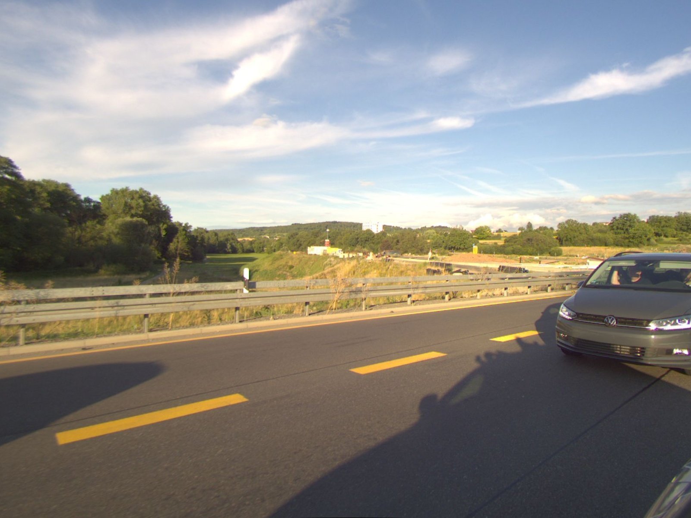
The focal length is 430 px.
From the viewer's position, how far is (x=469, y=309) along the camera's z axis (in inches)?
492

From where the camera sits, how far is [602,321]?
5790 mm

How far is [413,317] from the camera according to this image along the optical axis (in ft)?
35.8

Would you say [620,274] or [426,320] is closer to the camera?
[620,274]

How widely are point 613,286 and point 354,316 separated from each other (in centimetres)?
607

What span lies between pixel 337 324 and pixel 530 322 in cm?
456

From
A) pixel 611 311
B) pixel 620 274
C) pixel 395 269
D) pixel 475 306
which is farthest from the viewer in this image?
pixel 395 269

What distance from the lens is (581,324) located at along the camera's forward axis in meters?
5.98

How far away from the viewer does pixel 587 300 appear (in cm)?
615

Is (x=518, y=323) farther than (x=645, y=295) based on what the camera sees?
Yes

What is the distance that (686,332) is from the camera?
518cm

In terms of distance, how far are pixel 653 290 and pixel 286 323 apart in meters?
6.85

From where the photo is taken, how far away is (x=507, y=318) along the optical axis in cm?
1062

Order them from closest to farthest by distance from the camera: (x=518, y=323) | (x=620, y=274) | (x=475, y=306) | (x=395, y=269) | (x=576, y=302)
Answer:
1. (x=576, y=302)
2. (x=620, y=274)
3. (x=518, y=323)
4. (x=475, y=306)
5. (x=395, y=269)

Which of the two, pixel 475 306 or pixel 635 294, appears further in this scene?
pixel 475 306

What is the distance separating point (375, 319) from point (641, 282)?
5.46 m

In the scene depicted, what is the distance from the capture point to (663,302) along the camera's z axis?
5497 mm

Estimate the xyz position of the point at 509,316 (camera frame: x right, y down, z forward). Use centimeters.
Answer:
(424, 142, 1095)

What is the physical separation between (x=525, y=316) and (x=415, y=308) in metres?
3.03

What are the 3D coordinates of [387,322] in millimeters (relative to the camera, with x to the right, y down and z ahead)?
(986, 1417, 9961)

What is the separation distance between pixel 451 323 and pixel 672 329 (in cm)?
492

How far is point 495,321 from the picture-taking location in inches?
401

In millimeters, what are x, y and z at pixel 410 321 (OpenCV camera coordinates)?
(1552, 1409, 10022)
